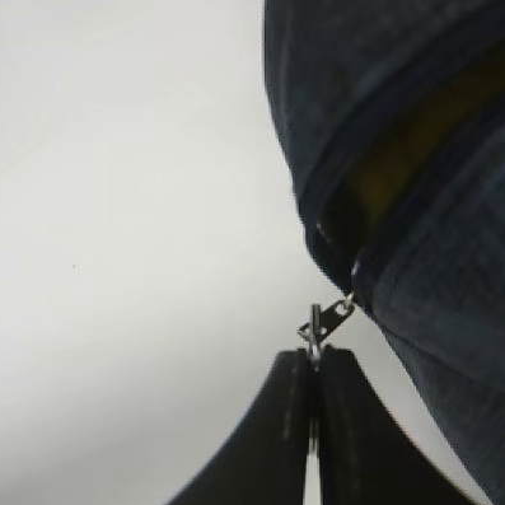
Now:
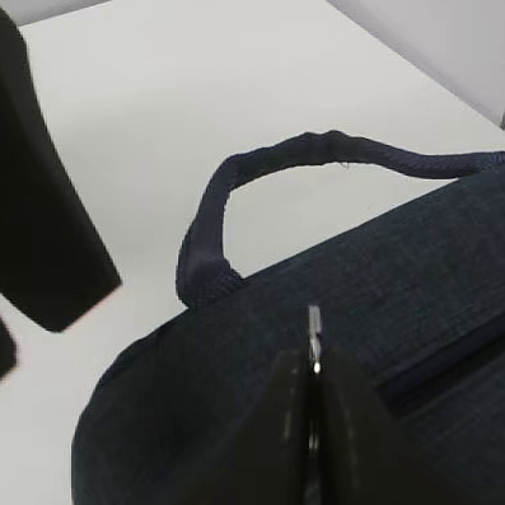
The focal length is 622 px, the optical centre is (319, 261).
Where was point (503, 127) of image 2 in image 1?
out of view
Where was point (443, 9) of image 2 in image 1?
out of view
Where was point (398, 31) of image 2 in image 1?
out of view
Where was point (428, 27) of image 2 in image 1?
out of view
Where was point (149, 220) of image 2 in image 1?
out of view
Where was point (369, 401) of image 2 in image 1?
on the gripper
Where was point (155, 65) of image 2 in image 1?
out of view
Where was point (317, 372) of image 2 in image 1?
on the gripper
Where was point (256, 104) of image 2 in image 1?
out of view
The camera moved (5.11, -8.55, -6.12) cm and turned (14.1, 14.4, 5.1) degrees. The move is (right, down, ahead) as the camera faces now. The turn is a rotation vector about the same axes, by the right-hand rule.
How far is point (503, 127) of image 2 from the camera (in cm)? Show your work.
Match in image 1: out of view, so can't triangulate
Estimated depth: about 57.1 cm
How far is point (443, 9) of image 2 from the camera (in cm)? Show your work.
Match in image 1: out of view, so can't triangulate
Estimated depth: about 58.2 cm
